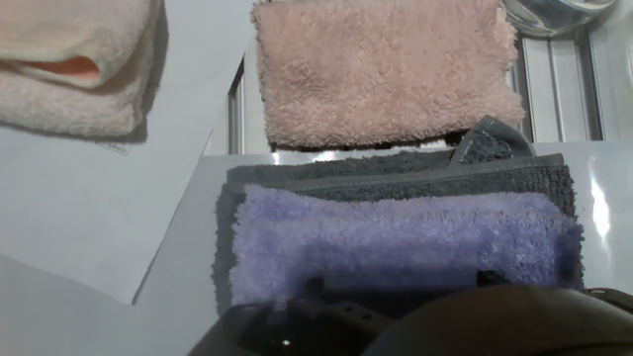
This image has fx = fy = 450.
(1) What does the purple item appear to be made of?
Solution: It appears to be made of a soft, fluffy fabric.
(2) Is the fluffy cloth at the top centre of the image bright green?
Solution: No, it is pink.
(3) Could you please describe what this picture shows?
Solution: The picture shows several folded cloths in different colours lying on pale, partly shiny surfaces, with part of a dark gripper visible at the bottom edge.
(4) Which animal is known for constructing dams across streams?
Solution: The beaver is known for constructing dams across streams.
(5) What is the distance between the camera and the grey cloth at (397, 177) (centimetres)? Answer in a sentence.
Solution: The camera is separated from the grey cloth at (397, 177) by 23.3 cm.
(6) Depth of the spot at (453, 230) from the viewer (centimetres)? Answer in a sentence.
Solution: The distance between the lens and the spot at (453, 230) is 18.9 cm.
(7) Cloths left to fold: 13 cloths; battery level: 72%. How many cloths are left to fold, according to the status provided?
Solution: There are 13 cloths left to fold.
